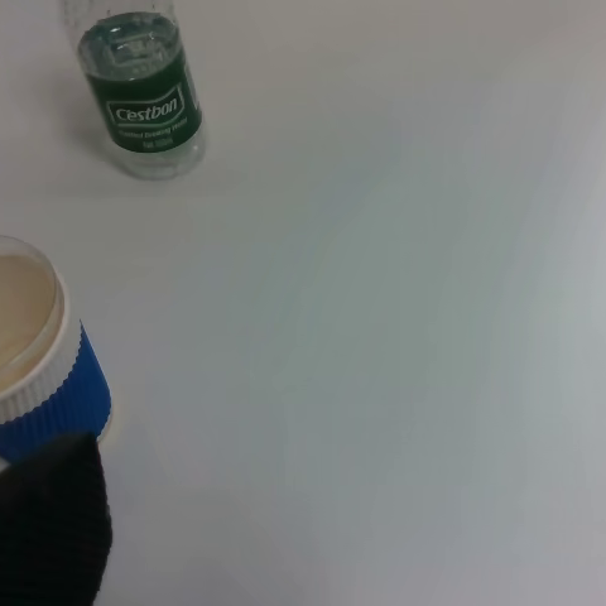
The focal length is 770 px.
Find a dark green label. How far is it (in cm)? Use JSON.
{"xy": [142, 86], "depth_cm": 41.0}
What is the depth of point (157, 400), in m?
0.362
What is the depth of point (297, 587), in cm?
31.4
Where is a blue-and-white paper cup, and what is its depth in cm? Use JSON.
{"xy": [34, 366], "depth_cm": 28.8}
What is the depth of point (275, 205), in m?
0.446
